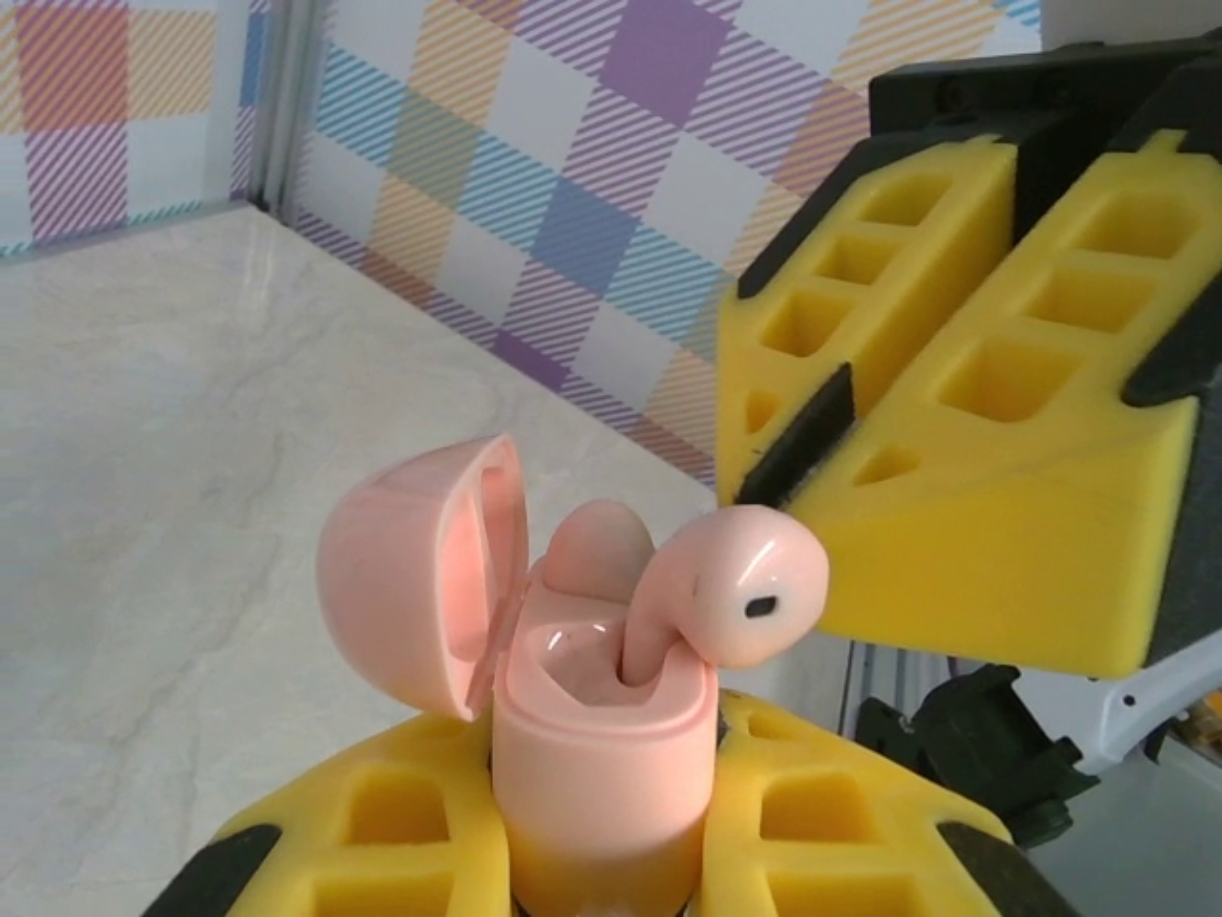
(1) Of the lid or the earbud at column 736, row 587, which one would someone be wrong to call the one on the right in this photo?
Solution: the lid
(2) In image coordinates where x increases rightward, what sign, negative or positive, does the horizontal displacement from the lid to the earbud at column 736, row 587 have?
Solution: positive
